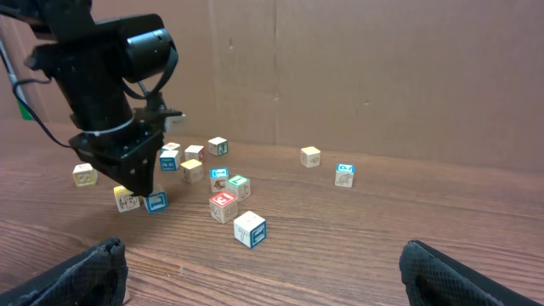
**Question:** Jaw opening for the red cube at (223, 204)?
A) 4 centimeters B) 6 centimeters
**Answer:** A

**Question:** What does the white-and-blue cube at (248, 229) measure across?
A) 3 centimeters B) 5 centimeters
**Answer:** B

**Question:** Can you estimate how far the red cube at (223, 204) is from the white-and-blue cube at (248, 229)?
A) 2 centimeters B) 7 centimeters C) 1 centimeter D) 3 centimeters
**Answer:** B

